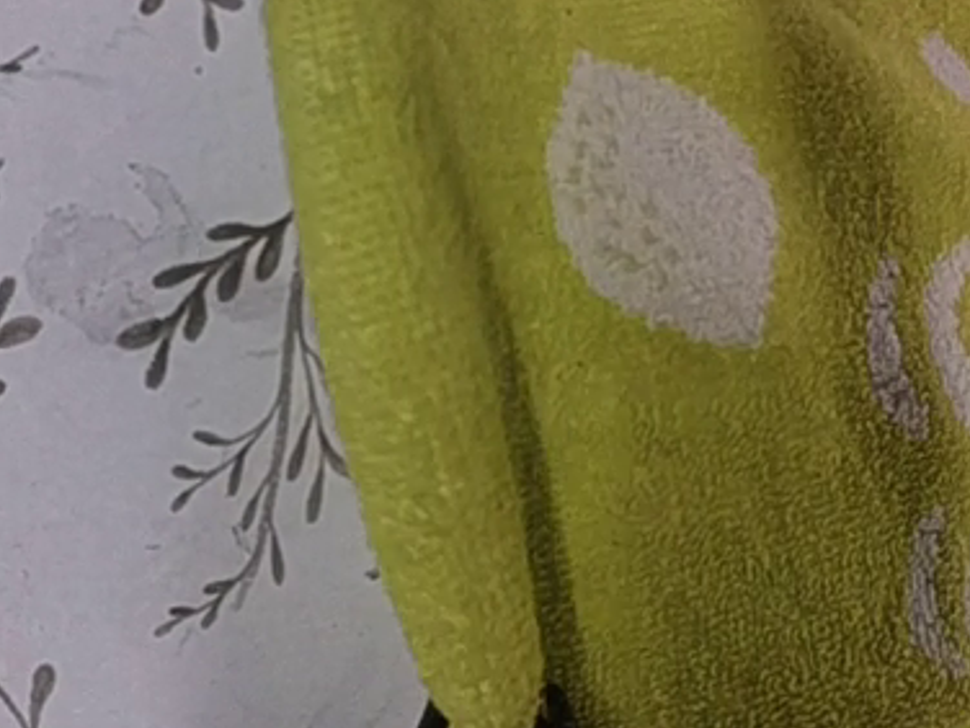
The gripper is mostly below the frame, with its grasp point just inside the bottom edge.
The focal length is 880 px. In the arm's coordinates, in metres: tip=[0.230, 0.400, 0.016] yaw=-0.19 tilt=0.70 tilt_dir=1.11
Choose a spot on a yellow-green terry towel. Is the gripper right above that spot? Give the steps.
Yellow-green terry towel: pixel (813, 316)
Going straight down, the gripper lands at: (486, 703)
Gap right in the image: about 0.045 m
Gap up in the image: about 0.048 m
Image right, in the arm's axes = (cos(yaw), sin(yaw)) = (cos(-0.19), sin(-0.19)) = (0.982, -0.189)
Image up, in the arm's axes = (-sin(yaw), cos(yaw)) = (0.189, 0.982)
Move = gap right * image right + gap up * image up = 0.045 * (0.982, -0.189) + 0.048 * (0.189, 0.982) = (0.053, 0.039) m
Goal = tip + move = (0.230, 0.400) + (0.053, 0.039) = (0.283, 0.439) m
Length of the move = sqrt(0.053^2 + 0.039^2) = 0.066 m
Lined up (within 0.02 m)? 0.066 >= 0.02, so no
